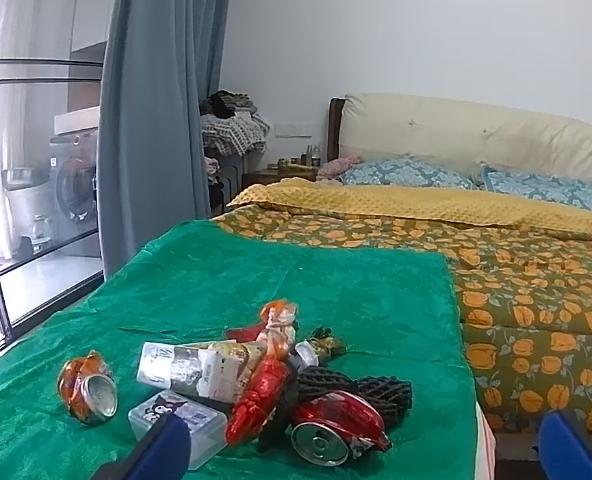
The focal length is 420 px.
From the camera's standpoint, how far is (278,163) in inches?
105.95

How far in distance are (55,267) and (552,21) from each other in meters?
3.255

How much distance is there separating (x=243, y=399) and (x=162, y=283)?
45.3cm

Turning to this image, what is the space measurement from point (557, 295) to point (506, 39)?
2.078 m

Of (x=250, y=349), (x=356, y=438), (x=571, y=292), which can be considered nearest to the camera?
(x=356, y=438)

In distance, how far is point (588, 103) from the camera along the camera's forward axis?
2003mm

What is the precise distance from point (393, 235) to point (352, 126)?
1516 mm

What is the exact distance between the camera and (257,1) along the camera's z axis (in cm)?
255.8

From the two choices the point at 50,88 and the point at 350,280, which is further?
the point at 50,88

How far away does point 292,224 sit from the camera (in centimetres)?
118.5

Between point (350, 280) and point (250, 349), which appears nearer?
point (250, 349)

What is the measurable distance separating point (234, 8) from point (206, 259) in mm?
2431

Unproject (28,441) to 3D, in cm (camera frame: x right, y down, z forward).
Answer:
(-29.4, 19.3, 34.2)

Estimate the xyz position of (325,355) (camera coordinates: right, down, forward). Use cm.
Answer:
(3.4, 13.8, 49.3)

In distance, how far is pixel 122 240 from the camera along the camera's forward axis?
1934 mm

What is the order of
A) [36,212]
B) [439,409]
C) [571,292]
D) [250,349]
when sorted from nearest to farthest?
1. [439,409]
2. [250,349]
3. [571,292]
4. [36,212]

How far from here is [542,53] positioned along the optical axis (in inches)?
80.18

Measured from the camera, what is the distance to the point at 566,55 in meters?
1.984

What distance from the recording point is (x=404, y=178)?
204.9 cm

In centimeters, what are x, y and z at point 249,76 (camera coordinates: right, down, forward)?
(-34.1, -111.6, 270.9)

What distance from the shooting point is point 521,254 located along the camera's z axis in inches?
37.41

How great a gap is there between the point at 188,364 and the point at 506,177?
2.124 m

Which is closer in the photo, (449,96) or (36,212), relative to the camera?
(449,96)
